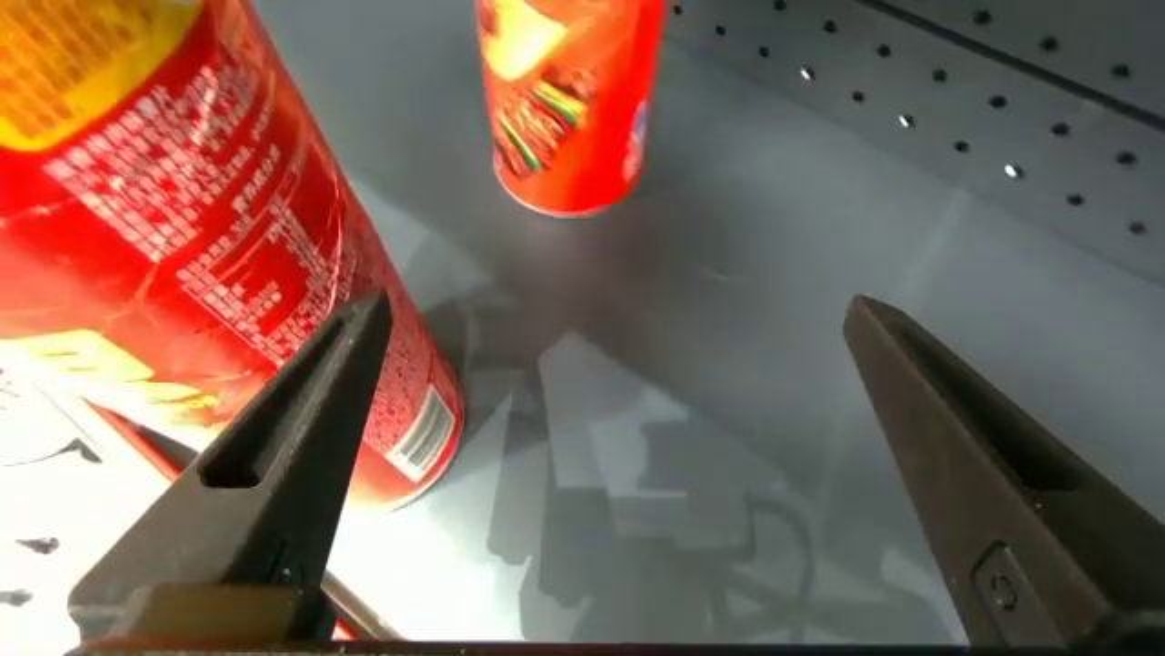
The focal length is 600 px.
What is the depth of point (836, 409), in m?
0.241
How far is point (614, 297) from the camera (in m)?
0.262
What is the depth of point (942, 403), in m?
0.089
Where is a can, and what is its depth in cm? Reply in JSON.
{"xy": [568, 48], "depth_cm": 20.5}
